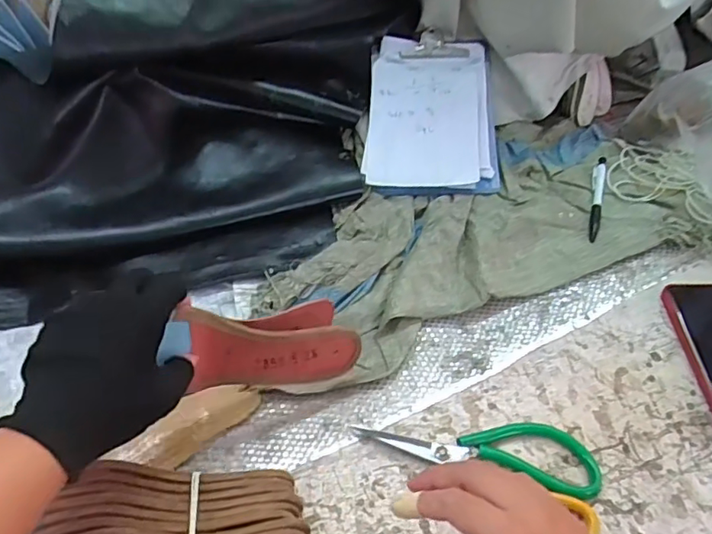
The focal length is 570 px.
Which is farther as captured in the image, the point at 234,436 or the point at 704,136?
the point at 704,136

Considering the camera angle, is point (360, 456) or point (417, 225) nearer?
point (360, 456)

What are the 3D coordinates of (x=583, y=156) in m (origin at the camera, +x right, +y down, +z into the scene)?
(0.281, -0.137, 0.708)

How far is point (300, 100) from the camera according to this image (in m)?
0.663

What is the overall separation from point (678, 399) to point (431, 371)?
0.702 feet

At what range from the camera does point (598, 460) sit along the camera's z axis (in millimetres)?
464

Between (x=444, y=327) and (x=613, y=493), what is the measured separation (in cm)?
19.7

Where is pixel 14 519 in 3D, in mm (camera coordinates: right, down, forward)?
(-168, 124, 281)

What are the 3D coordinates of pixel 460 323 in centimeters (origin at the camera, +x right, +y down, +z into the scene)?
(10.2, 5.5, 55.7)

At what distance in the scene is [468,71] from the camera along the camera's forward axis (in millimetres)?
714

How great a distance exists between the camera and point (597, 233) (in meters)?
0.626

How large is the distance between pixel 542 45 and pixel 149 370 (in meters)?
0.550

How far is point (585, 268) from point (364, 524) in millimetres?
343

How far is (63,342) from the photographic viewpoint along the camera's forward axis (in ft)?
1.159

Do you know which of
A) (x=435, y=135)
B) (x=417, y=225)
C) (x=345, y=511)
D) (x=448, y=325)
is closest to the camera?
(x=345, y=511)

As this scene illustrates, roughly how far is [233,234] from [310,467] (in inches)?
10.29

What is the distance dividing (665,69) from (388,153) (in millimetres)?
480

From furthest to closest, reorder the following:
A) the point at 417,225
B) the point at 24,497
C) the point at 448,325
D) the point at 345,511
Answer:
the point at 417,225 > the point at 448,325 > the point at 345,511 > the point at 24,497

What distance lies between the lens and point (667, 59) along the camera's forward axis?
852 mm

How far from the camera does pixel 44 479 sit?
0.294 metres

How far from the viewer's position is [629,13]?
0.675 m

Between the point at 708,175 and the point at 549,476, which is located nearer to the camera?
the point at 549,476

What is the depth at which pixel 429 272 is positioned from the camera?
1.855 feet
